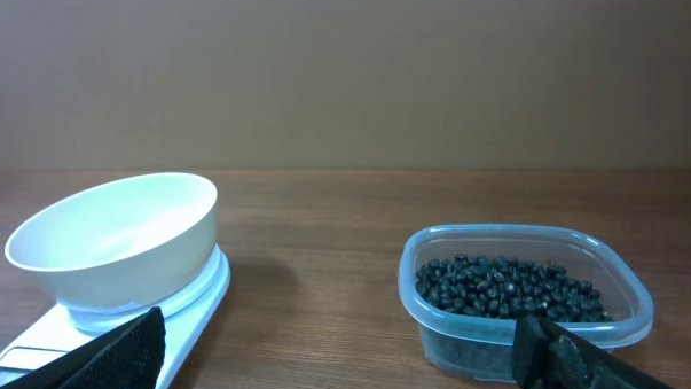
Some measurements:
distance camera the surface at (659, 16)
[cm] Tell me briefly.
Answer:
The surface at (659, 16) is at a depth of 46.6 centimetres.
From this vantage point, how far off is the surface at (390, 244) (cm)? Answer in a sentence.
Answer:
The surface at (390, 244) has a depth from the camera of 43.2 centimetres.
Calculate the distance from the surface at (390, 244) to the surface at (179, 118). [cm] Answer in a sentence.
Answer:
In the real scene, the surface at (390, 244) and the surface at (179, 118) are separated by 43.7 centimetres, point to point.
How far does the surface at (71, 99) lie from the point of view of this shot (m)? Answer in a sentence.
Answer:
From the viewpoint of this photo, the surface at (71, 99) is 0.650 metres away.
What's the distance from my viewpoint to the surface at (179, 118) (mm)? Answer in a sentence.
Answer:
The estimated depth of the surface at (179, 118) from the camera is 637 millimetres.
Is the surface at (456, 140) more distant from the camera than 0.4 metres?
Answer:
yes
